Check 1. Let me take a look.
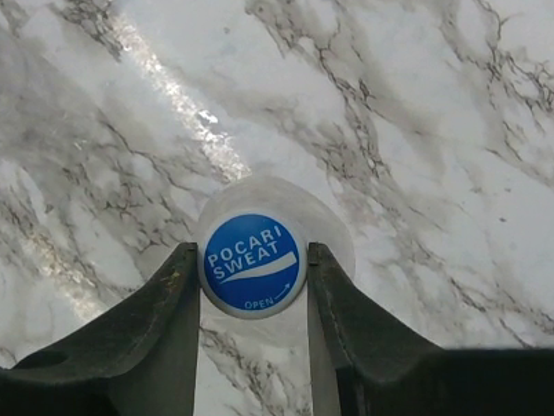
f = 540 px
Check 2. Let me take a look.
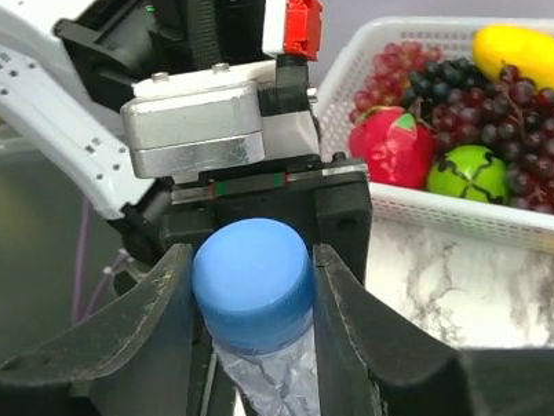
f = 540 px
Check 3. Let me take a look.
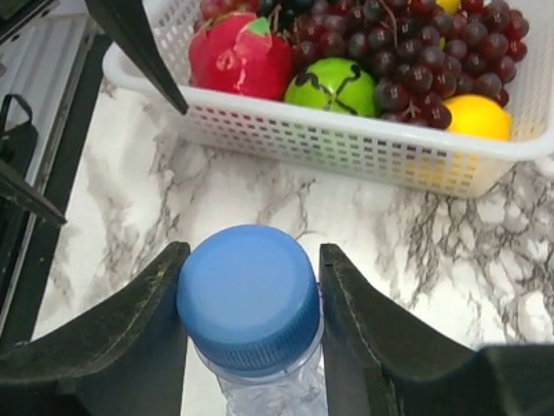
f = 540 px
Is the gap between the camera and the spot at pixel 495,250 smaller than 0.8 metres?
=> Yes
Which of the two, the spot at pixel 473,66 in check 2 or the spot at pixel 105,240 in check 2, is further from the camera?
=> Between the spot at pixel 473,66 in check 2 and the spot at pixel 105,240 in check 2, the one lying at greater depth is the spot at pixel 105,240 in check 2.
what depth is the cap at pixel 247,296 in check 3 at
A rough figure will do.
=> Relative to the camera, the cap at pixel 247,296 in check 3 sits at a depth of 0.12 metres.
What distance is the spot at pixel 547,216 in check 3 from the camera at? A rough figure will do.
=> The photo places the spot at pixel 547,216 in check 3 at a depth of 0.42 metres.
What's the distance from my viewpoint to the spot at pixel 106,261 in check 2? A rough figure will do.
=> The photo places the spot at pixel 106,261 in check 2 at a depth of 0.70 metres.
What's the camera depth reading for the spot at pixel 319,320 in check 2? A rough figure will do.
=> The depth of the spot at pixel 319,320 in check 2 is 0.12 metres.
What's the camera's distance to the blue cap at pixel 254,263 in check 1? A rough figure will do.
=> From where the picture was taken, the blue cap at pixel 254,263 in check 1 is about 0.13 metres away.
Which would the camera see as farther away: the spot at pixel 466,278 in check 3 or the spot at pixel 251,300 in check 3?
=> When the spot at pixel 466,278 in check 3 and the spot at pixel 251,300 in check 3 are compared by camera distance, the farther is the spot at pixel 466,278 in check 3.
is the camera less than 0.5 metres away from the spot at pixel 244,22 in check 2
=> Yes
